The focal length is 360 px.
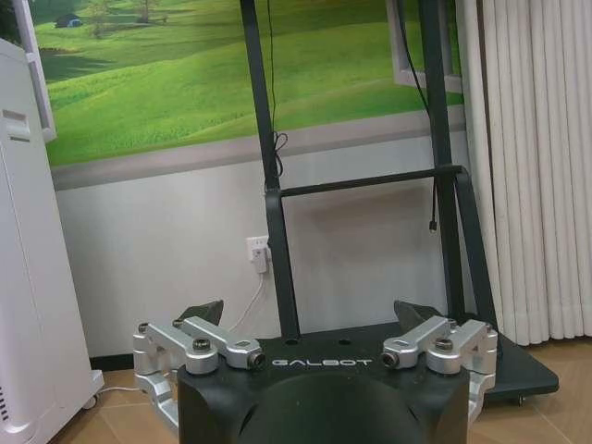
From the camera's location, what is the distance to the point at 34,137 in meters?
0.973

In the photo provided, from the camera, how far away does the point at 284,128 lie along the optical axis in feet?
3.979

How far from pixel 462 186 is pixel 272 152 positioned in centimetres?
53.8

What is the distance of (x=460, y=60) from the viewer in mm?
1148

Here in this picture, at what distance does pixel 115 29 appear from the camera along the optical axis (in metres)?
1.200

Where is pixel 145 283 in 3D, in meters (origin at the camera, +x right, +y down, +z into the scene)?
(-0.527, 0.213, 1.306)

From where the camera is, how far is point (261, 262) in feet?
4.051

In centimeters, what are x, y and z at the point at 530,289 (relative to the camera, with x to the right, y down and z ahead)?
(71.4, 19.6, 107.5)

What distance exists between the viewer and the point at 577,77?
1.005 metres

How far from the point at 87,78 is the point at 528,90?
4.558ft

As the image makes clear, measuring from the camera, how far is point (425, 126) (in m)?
1.188

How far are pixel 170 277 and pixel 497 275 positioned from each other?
1074 millimetres

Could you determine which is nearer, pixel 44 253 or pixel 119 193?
pixel 44 253

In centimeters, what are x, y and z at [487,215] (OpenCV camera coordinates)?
(58.4, -2.9, 107.2)

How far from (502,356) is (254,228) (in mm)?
819

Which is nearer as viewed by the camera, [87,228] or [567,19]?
[567,19]

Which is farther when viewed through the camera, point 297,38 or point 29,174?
point 297,38

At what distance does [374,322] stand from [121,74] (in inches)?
47.87

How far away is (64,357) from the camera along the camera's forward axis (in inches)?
38.55

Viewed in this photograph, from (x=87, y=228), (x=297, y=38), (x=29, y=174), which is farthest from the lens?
(x=87, y=228)

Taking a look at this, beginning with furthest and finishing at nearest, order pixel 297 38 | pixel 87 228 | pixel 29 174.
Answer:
1. pixel 87 228
2. pixel 297 38
3. pixel 29 174

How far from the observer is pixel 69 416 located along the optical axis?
3.178 feet

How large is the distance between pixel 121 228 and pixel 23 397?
0.593 metres
